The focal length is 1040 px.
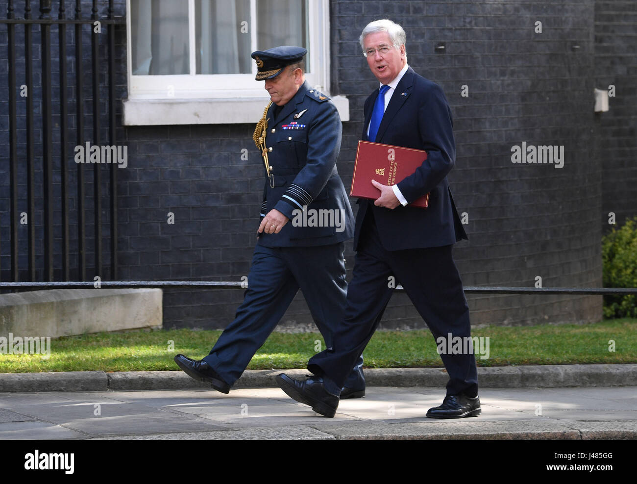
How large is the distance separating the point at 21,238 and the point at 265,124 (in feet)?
11.5

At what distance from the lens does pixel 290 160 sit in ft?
20.4

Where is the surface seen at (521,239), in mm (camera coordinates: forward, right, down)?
(10578, 2055, -25)

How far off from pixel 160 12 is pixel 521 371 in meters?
4.75

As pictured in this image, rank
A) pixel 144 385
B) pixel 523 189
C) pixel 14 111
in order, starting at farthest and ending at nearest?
1. pixel 523 189
2. pixel 14 111
3. pixel 144 385

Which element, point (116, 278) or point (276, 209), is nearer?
point (276, 209)

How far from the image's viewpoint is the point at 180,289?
27.5ft

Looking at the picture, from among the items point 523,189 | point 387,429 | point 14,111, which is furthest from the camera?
point 523,189

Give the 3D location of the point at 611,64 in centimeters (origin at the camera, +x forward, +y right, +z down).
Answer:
(1362, 382, -231)

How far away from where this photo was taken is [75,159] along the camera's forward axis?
9.00m

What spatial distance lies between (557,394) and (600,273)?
16.9 ft

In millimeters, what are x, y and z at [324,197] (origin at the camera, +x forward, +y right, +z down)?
(6207, 36, -265)

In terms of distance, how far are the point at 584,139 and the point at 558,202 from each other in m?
0.84

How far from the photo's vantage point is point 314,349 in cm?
802

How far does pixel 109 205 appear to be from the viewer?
9.22m

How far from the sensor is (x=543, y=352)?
7906 mm

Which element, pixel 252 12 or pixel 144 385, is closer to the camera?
pixel 144 385

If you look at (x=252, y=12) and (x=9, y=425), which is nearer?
(x=9, y=425)

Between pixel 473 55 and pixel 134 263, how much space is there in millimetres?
3796

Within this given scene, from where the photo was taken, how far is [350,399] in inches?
254

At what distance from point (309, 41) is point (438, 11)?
127cm

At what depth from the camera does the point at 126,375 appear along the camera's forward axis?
22.2 feet

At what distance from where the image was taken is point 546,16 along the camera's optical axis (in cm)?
1056
